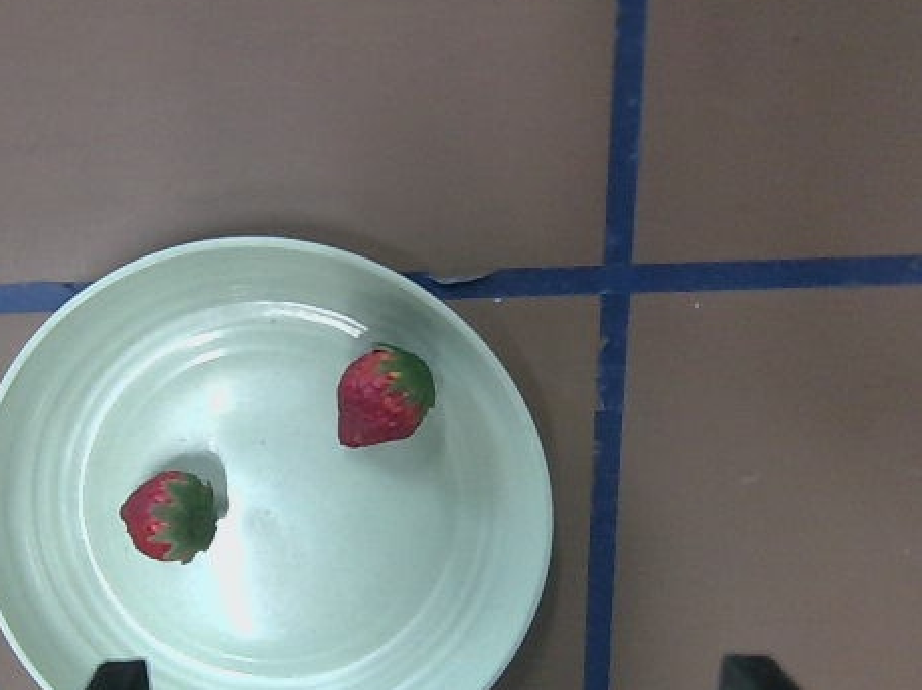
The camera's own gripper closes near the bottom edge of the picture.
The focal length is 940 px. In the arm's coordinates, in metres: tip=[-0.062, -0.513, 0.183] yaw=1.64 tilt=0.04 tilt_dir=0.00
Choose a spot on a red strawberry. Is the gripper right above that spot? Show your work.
Red strawberry: at (385, 387)
Where the gripper would land: (409, 439)
Offset right in the picture: about -0.007 m
Offset up in the picture: about 0.023 m
Picture right, in the arm's axes = (cos(yaw), sin(yaw)) = (cos(1.64), sin(1.64)) = (-0.069, 0.998)
Picture up, in the arm's axes = (-sin(yaw), cos(yaw)) = (-0.998, -0.069)
Move = offset right * picture right + offset up * picture up = -0.007 * (-0.069, 0.998) + 0.023 * (-0.998, -0.069) = (-0.022, -0.009) m
Goal = tip + move = (-0.062, -0.513) + (-0.022, -0.009) = (-0.084, -0.522) m
Length of the move = sqrt((-0.022)^2 + (-0.009)^2) = 0.024 m
Lined up (within 0.02 m)? 0.024 >= 0.02, so no
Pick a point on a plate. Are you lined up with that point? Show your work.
Plate: at (359, 602)
Where the gripper would land: (409, 439)
Offset right in the picture: about -0.018 m
Offset up in the picture: about -0.062 m
Picture right, in the arm's axes = (cos(yaw), sin(yaw)) = (cos(1.64), sin(1.64)) = (-0.069, 0.998)
Picture up, in the arm's axes = (-sin(yaw), cos(yaw)) = (-0.998, -0.069)
Move = offset right * picture right + offset up * picture up = -0.018 * (-0.069, 0.998) + (-0.062) * (-0.998, -0.069) = (0.063, -0.014) m
Goal = tip + move = (-0.062, -0.513) + (0.063, -0.014) = (0.001, -0.527) m
Length of the move = sqrt(0.063^2 + (-0.014)^2) = 0.065 m
Lined up (within 0.02 m)? 0.065 >= 0.02, so no
